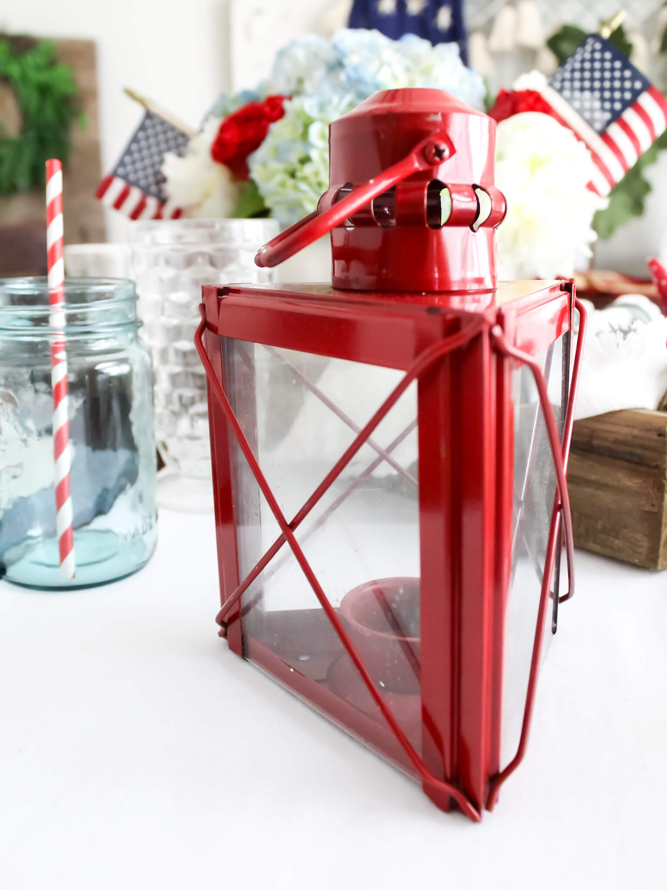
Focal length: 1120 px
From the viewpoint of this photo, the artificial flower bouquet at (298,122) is 0.632m away.
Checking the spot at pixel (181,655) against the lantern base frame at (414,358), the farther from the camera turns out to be the spot at pixel (181,655).
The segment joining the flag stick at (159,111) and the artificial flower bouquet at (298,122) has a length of 0.149m.
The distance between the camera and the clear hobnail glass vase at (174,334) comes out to 0.631m.
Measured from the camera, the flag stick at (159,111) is 0.740m away.
